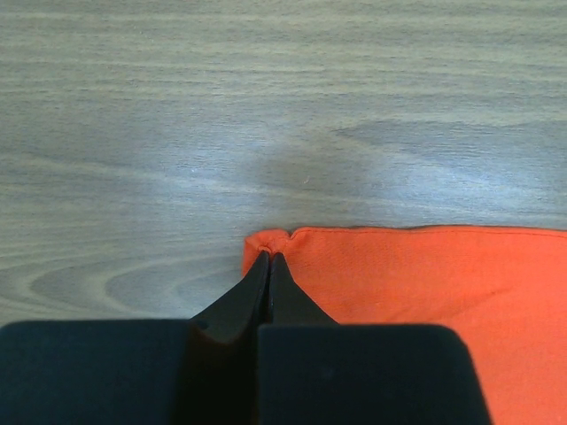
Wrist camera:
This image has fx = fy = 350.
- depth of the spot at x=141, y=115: 153 millimeters
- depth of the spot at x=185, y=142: 154 millimeters
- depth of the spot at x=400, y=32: 147 millimeters
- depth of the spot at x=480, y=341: 162 millimeters
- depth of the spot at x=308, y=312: 83 millimeters
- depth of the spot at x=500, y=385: 166 millimeters
